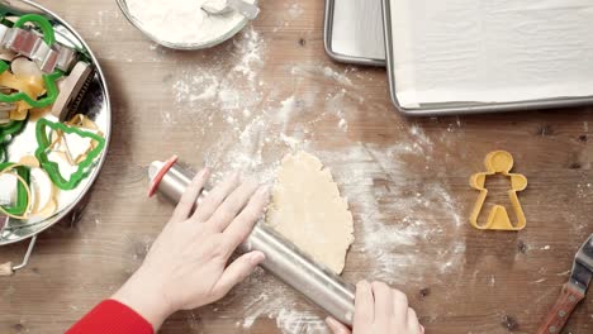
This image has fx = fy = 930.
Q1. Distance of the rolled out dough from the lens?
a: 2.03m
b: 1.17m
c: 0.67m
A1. b

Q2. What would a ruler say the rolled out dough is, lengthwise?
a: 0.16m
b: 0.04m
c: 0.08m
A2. a

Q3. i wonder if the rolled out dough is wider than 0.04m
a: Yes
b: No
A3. a

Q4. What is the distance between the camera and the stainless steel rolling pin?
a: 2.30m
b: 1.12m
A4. b

